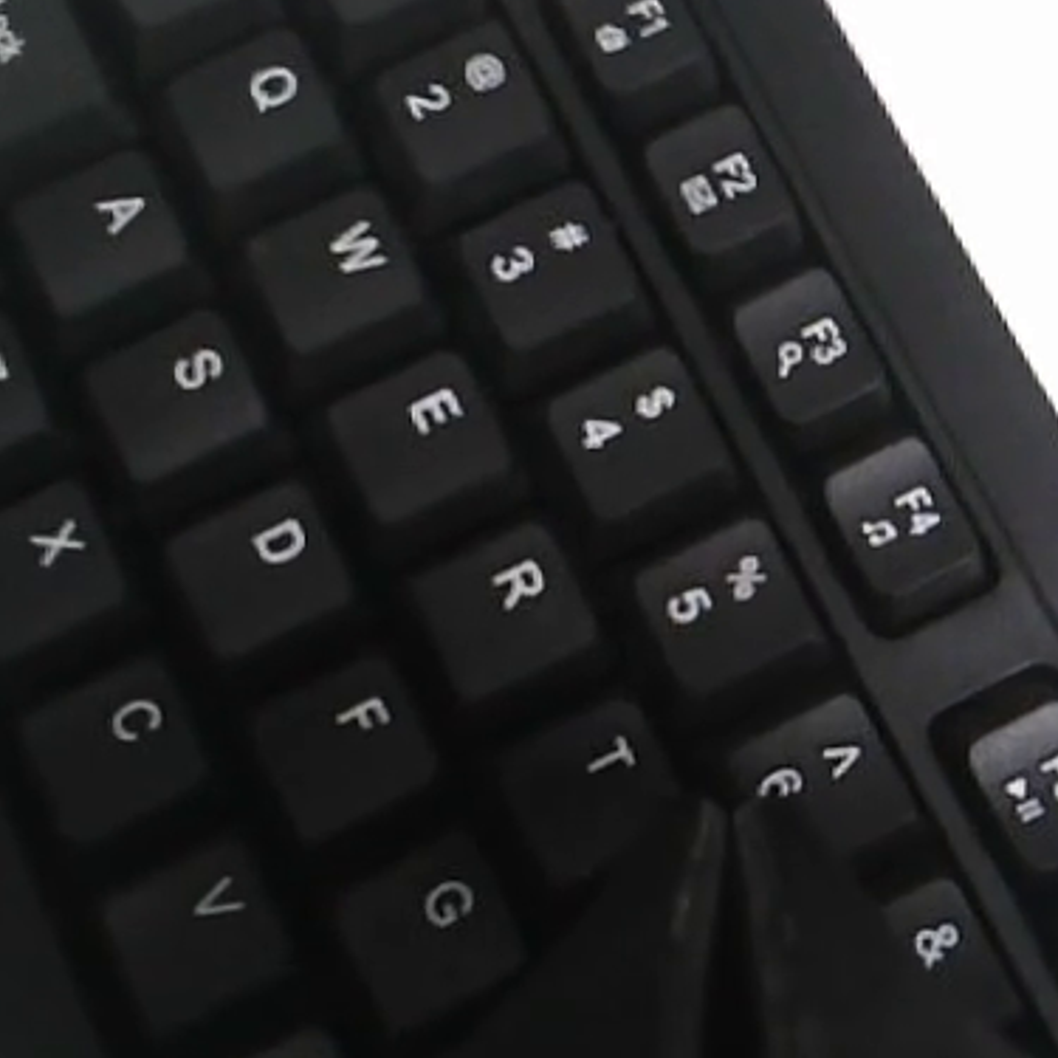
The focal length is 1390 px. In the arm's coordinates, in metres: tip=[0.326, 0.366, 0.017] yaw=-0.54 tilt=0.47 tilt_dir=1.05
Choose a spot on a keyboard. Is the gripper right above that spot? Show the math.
Keyboard: at (424, 418)
Spot straight below the gripper: (723, 955)
Offset right in the image ≈ -0.030 m
Offset up in the image ≈ 0.050 m
Image right, in the arm's axes = (cos(yaw), sin(yaw)) = (cos(-0.54), sin(-0.54)) = (0.858, -0.514)
Image up, in the arm's axes = (-sin(yaw), cos(yaw)) = (0.514, 0.858)
Move = offset right × image right + offset up × image up = -0.030 × (0.858, -0.514) + 0.050 × (0.514, 0.858) = (0.000, 0.058) m
Goal = tip + move = (0.326, 0.366) + (0.000, 0.058) = (0.326, 0.424) m
Length of the move = √(0.000² + 0.058²) = 0.058 m
Lined up (within 0.02 m)? 0.058 ≥ 0.02, so no
